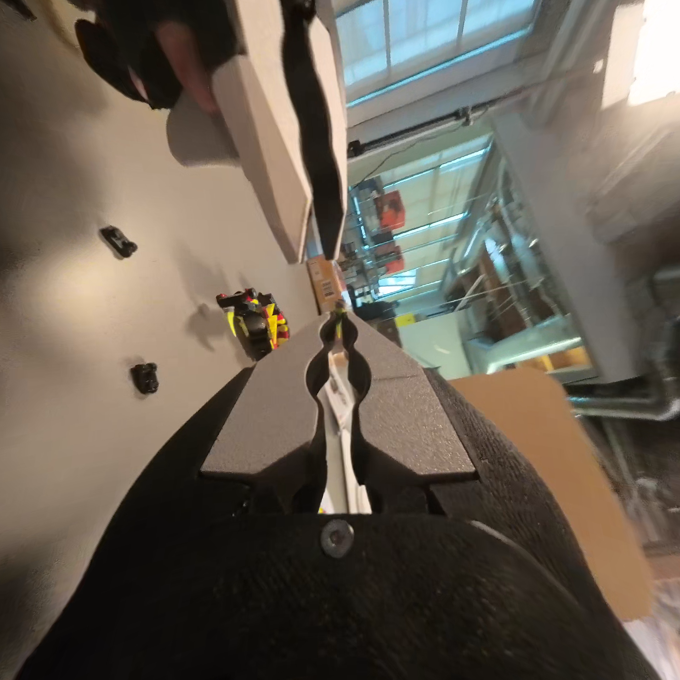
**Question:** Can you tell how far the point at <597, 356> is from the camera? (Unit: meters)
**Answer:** 2.437 m

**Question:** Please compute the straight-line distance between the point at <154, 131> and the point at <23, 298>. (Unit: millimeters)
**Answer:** 156 mm

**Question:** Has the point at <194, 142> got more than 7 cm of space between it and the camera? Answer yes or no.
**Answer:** yes

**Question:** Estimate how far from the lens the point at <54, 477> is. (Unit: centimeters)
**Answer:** 9.2 cm

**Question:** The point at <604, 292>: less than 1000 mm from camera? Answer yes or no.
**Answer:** no

